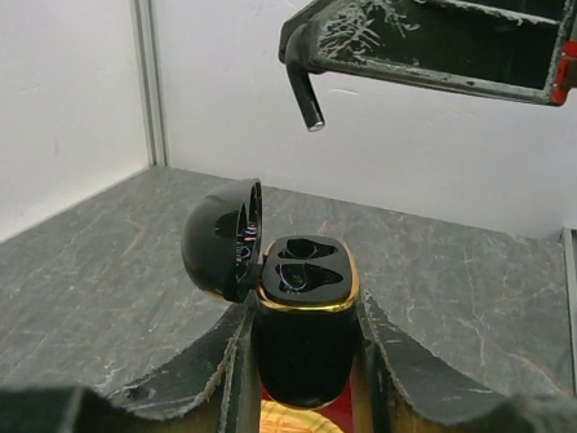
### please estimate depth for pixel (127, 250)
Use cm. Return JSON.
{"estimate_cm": 67.6}

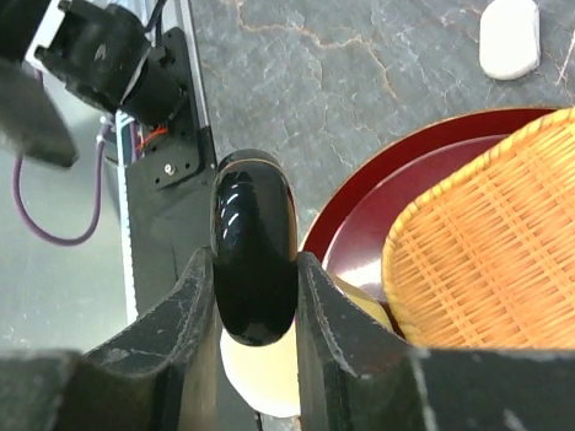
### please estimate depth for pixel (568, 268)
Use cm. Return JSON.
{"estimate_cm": 30.3}

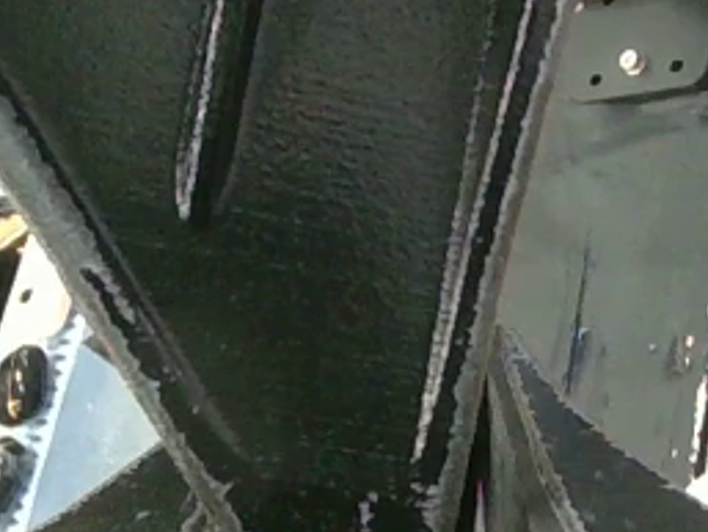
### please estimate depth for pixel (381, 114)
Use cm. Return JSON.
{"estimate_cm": 8.1}

